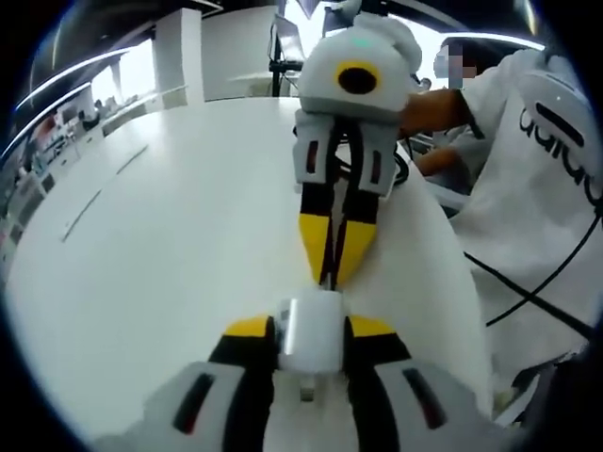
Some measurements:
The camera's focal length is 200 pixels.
### distance from camera to the surface at 309,136? Answer in cm. Number only.
13.7

### Range to the white charger adapter at 309,334? Answer in cm. Number only.
8.8

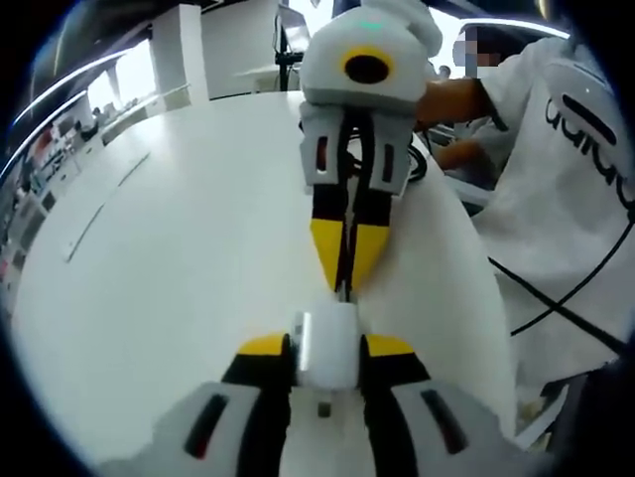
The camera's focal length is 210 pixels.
### distance from camera to the surface at 341,233? Answer in cm. Number only.
13.3

### Range to the surface at 257,73? Answer in cm. Number only.
155.1

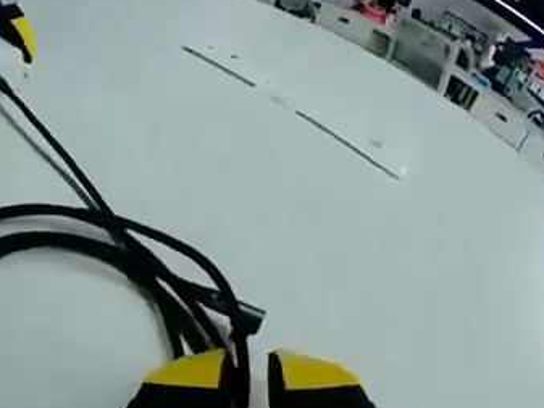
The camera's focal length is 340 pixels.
### distance from camera to the coil at 21,297? Answer in cm. Number only.
11.1

### Range to the strip at 312,115? Answer in cm. Number only.
34.0

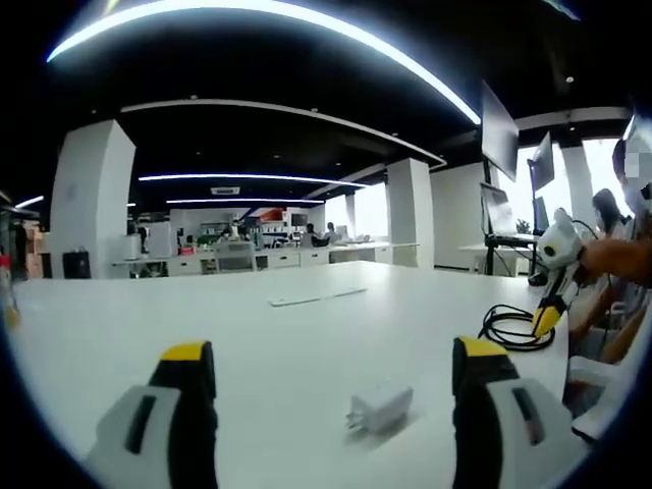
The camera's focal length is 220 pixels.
### distance from camera to the bench at 306,336? Answer in cm. Number only.
34.2

### Range to the charger adapter at 379,410? Answer in cm. Number only.
12.7

